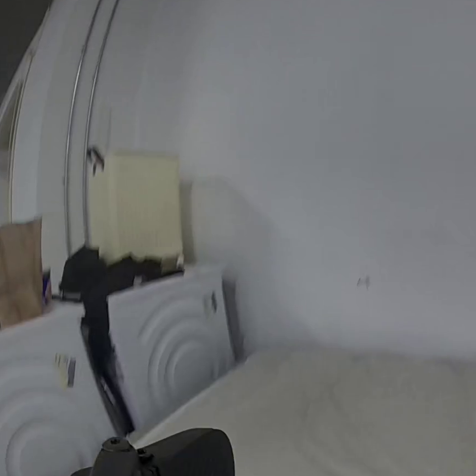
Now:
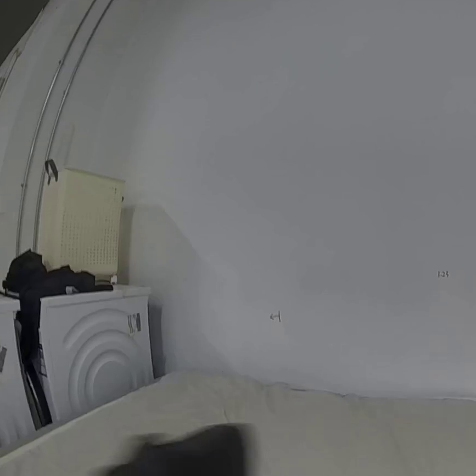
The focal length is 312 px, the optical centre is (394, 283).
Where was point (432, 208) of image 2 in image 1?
out of view
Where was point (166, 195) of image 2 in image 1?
[227, 167]
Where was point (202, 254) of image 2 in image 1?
[276, 223]
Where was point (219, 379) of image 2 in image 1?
[308, 352]
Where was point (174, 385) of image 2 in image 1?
[263, 363]
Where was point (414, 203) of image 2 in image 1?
out of view
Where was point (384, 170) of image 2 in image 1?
[469, 122]
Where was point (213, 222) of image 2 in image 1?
[284, 188]
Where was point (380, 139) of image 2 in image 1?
[461, 90]
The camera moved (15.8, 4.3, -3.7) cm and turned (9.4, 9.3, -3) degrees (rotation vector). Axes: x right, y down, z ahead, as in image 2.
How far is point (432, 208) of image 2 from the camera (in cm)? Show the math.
Same point in image 1: out of view, so can't triangulate
Estimated depth ≈ 113.0 cm
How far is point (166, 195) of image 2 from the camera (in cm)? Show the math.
Same point in image 1: (227, 167)
Lens distortion: too large to triangulate
Estimated depth ≈ 118.9 cm
